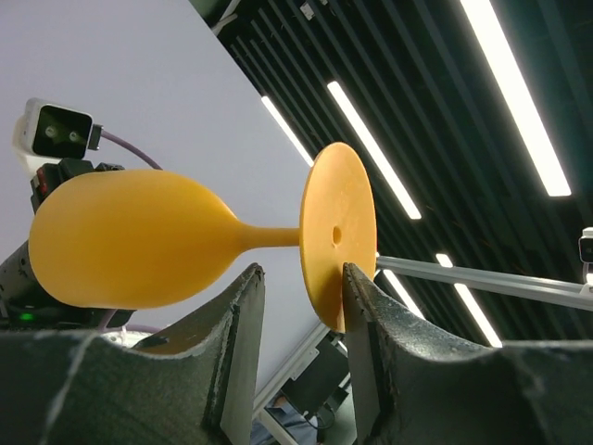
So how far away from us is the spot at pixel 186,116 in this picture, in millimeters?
825 mm or so.

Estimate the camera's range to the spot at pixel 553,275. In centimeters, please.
Depth: 221.5 cm.

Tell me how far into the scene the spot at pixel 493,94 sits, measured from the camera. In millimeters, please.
It's roughly 1783 mm from the lens.

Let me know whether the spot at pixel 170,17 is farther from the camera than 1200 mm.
nope

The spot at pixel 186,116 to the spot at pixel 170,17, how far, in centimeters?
About 22.1 cm.

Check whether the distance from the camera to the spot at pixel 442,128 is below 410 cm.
yep

